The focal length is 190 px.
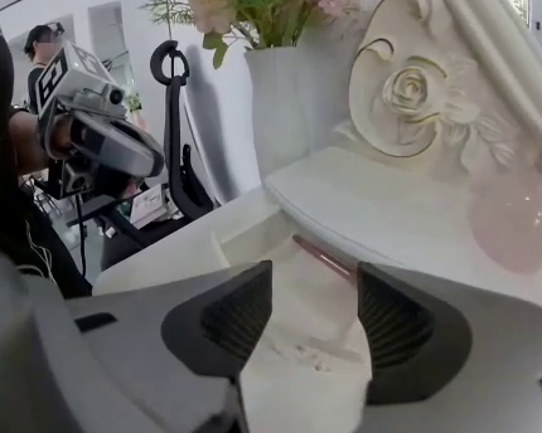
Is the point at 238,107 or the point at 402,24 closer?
the point at 402,24

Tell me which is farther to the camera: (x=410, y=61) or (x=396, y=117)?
(x=396, y=117)

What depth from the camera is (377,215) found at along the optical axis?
151 mm

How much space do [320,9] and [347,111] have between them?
0.149 meters

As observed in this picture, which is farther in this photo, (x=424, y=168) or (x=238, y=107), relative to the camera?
(x=238, y=107)

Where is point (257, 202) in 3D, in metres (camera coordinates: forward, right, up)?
(0.350, -0.024, 0.026)

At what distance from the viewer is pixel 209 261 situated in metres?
0.273

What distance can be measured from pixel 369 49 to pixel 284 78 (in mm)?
112

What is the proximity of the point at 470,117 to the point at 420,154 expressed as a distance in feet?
0.219

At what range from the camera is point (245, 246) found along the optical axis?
0.217 metres

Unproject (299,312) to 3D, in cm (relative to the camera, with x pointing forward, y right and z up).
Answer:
(19.2, 2.6, -10.0)

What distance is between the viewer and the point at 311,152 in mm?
270

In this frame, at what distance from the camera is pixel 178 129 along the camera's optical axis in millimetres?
615

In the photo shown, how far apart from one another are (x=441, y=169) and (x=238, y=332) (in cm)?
22.9

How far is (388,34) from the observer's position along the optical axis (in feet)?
0.363

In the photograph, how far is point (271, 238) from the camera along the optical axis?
0.242 metres

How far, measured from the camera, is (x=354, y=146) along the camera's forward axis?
225 mm

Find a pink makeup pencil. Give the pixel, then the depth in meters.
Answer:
(322, 257), 0.225 meters
